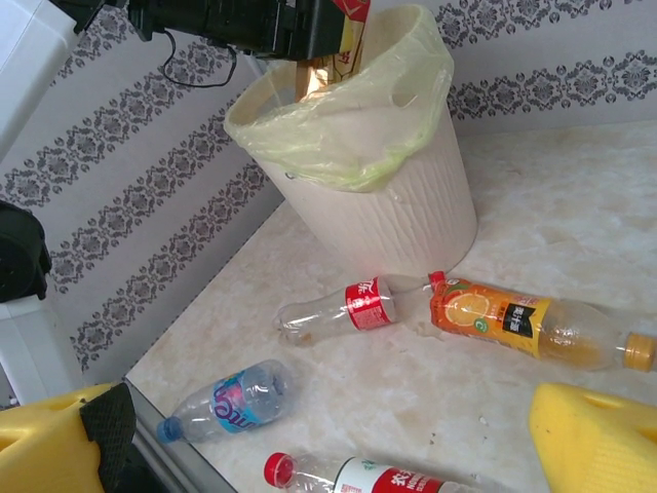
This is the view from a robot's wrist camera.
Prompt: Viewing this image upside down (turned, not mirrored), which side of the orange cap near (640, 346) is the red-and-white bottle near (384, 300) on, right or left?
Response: right

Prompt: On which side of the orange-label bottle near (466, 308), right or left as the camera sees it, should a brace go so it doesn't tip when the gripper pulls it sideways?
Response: left

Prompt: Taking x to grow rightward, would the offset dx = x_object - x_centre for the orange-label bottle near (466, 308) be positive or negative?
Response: positive

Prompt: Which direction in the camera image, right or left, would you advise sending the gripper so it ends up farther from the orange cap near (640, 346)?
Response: left

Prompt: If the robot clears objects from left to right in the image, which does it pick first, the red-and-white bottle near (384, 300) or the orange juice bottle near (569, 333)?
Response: the red-and-white bottle

